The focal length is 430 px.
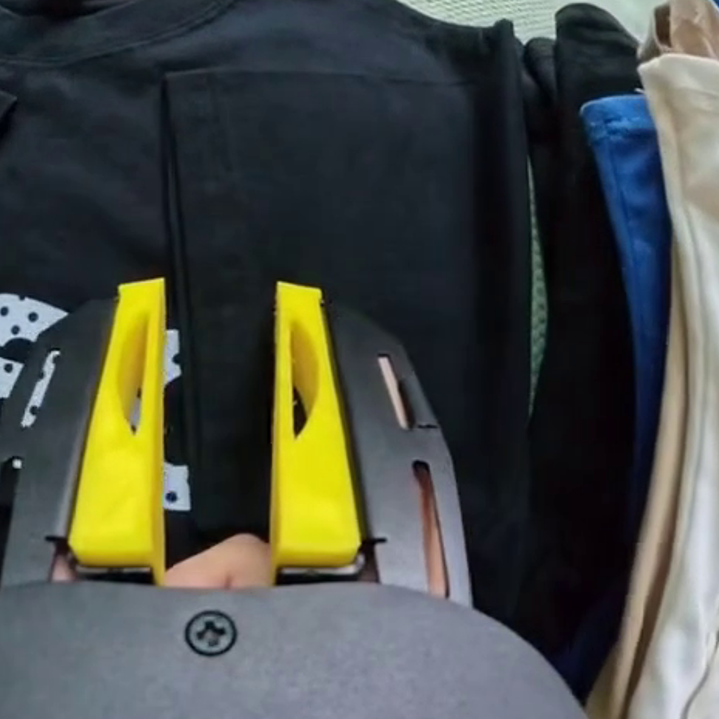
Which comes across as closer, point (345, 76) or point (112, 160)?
point (112, 160)

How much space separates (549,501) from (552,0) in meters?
0.409

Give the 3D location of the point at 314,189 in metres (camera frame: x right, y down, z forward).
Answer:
(-0.019, -0.083, 0.202)

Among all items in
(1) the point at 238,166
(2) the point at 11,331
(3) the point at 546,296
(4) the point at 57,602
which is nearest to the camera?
(4) the point at 57,602

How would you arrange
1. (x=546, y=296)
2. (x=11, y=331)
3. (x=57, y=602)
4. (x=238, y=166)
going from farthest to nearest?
1. (x=546, y=296)
2. (x=238, y=166)
3. (x=11, y=331)
4. (x=57, y=602)

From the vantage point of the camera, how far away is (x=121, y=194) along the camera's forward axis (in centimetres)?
17.1

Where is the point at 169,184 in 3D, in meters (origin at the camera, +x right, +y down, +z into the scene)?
(-0.087, -0.083, 0.178)

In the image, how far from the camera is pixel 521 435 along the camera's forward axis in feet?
0.694

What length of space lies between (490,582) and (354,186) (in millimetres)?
205

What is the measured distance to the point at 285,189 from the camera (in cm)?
19.7

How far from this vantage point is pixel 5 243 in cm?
15.0

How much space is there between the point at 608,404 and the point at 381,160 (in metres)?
0.161

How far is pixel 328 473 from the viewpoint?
0.250 ft

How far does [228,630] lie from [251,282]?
0.527 ft

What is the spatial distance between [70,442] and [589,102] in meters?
0.234

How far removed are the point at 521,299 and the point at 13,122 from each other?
11.11 inches

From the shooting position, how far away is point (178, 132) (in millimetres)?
181

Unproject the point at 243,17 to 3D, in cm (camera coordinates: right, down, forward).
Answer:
(-5.5, -20.0, 19.8)

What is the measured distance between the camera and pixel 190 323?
0.586ft

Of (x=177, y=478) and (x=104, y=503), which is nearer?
(x=104, y=503)

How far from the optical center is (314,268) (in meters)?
0.198

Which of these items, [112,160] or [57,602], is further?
[112,160]

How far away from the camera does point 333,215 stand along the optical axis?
204mm
